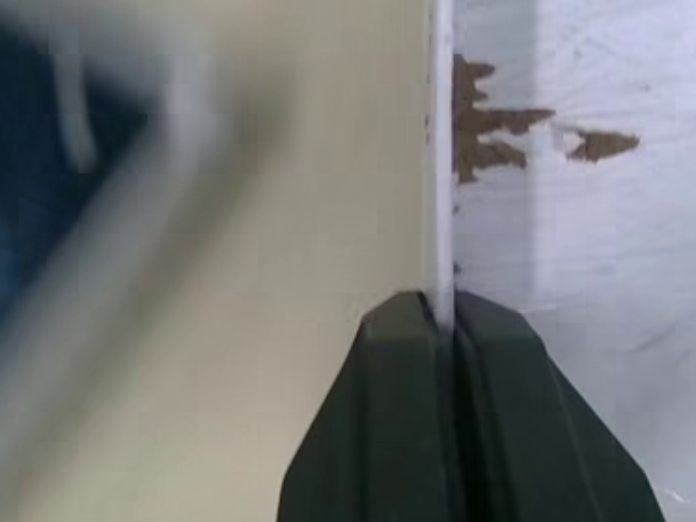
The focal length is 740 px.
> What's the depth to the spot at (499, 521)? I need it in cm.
The camera is 6.0 cm from the spot at (499, 521).
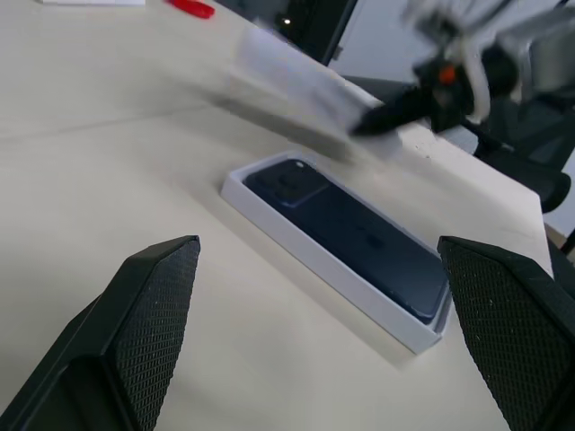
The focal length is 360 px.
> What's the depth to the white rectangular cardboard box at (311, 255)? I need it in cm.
The camera is 22.4 cm from the white rectangular cardboard box at (311, 255).
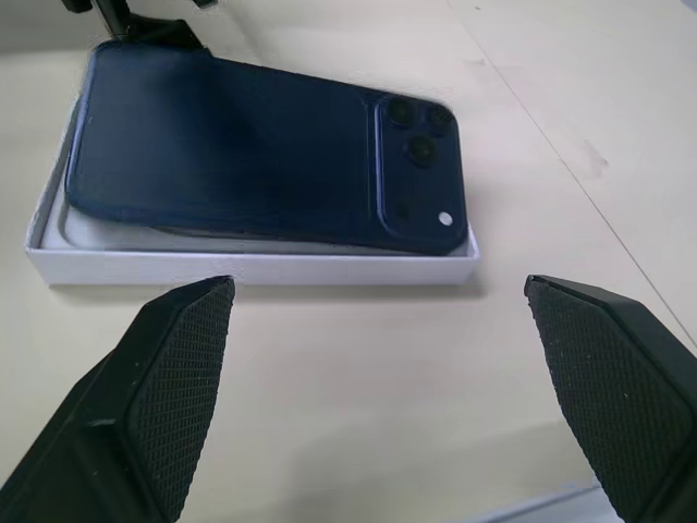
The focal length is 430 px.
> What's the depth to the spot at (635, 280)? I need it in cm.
The camera is 24.2 cm from the spot at (635, 280).
